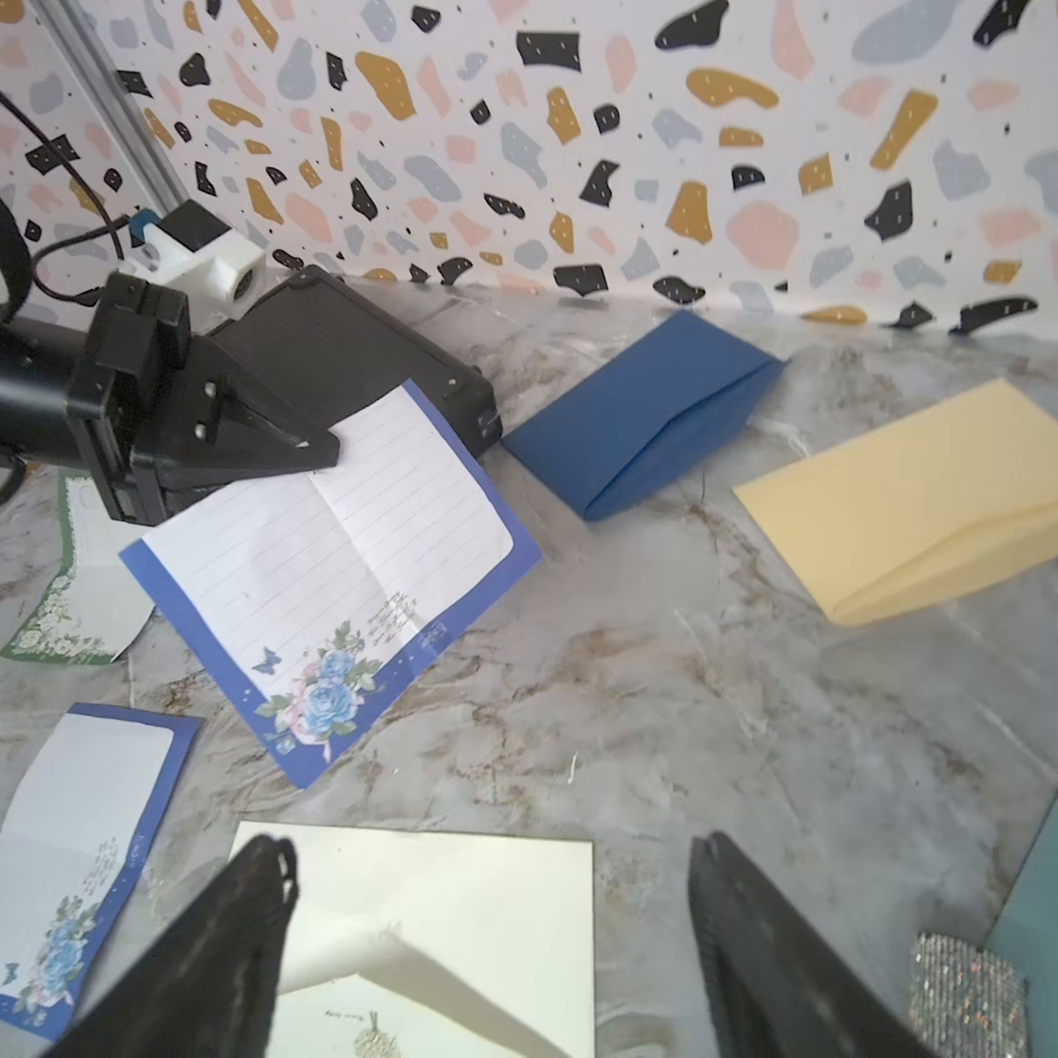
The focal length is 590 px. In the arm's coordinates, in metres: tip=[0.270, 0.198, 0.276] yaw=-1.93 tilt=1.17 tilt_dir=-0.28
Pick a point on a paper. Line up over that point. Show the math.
Paper: at (972, 490)
Going straight down, the gripper lands at: (592, 995)
Offset right in the image ≈ 0.277 m
Offset up in the image ≈ 0.250 m
Image right, in the arm's axes = (cos(yaw), sin(yaw)) = (cos(-1.93), sin(-1.93)) = (-0.352, -0.936)
Image up, in the arm's axes = (-sin(yaw), cos(yaw)) = (0.936, -0.352)
Move = offset right · image right + offset up · image up = 0.277 · (-0.352, -0.936) + 0.250 · (0.936, -0.352) = (0.136, -0.347) m
Goal = tip + move = (0.270, 0.198) + (0.136, -0.347) = (0.406, -0.149) m
Distance to move = √(0.136² + (-0.347)²) = 0.373 m
Lined up already (within 0.02 m)? 0.373 ≥ 0.02, so no
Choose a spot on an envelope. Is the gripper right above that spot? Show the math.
Envelope: at (666, 402)
Going straight down, the gripper lands at: (592, 995)
Offset right in the image ≈ 0.099 m
Offset up in the image ≈ 0.370 m
Image right, in the arm's axes = (cos(yaw), sin(yaw)) = (cos(-1.93), sin(-1.93)) = (-0.352, -0.936)
Image up, in the arm's axes = (-sin(yaw), cos(yaw)) = (0.936, -0.352)
Move = offset right · image right + offset up · image up = 0.099 · (-0.352, -0.936) + 0.370 · (0.936, -0.352) = (0.311, -0.223) m
Goal = tip + move = (0.270, 0.198) + (0.311, -0.223) = (0.581, -0.025) m
Distance to move = √(0.311² + (-0.223)²) = 0.383 m
Lined up (within 0.02 m)? 0.383 ≥ 0.02, so no
